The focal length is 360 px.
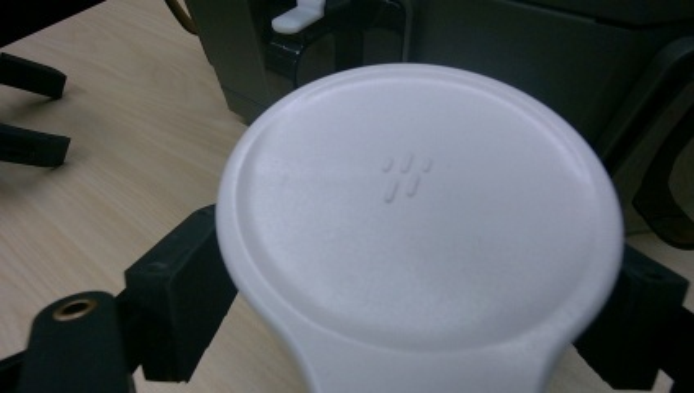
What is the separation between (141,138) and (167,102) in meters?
0.039

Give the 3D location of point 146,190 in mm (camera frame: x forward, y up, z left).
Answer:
(209, 3, 118)

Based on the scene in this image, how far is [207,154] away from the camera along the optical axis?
224mm

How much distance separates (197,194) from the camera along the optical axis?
8.03 inches

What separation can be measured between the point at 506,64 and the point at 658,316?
0.262 ft

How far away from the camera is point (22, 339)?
16.0 cm

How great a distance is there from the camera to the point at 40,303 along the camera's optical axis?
0.170 meters

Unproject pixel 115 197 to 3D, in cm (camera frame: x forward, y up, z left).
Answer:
(20.8, -0.1, 13.6)

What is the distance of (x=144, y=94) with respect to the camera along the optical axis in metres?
0.270

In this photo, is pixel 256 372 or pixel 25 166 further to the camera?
pixel 25 166

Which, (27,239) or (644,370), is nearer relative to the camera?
(644,370)

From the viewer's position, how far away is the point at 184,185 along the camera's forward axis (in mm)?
209

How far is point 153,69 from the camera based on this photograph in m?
0.292

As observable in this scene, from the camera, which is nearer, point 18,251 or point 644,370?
point 644,370

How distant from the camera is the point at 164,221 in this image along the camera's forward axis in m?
0.194

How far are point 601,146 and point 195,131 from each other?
22.3cm

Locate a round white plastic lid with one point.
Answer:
(418, 203)
